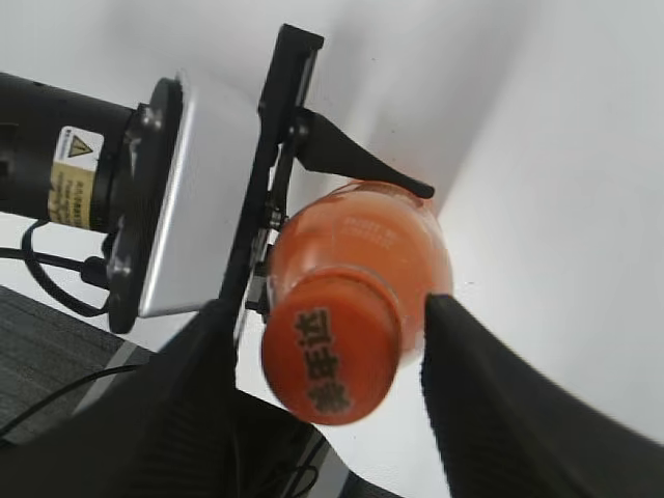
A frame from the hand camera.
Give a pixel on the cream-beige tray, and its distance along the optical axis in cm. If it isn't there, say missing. missing
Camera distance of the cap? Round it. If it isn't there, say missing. 10 centimeters, roughly.
